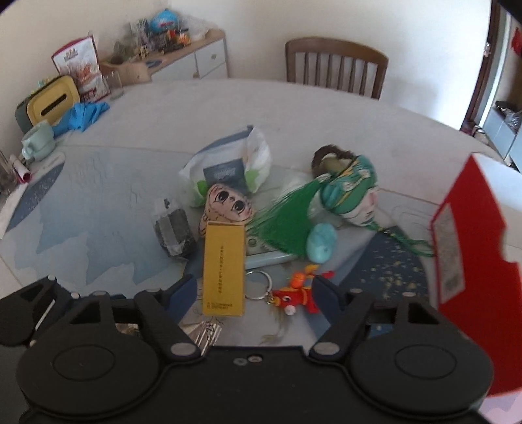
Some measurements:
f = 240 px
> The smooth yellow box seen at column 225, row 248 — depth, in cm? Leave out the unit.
19.6
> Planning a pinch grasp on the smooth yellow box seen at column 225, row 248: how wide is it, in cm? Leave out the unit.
3.3
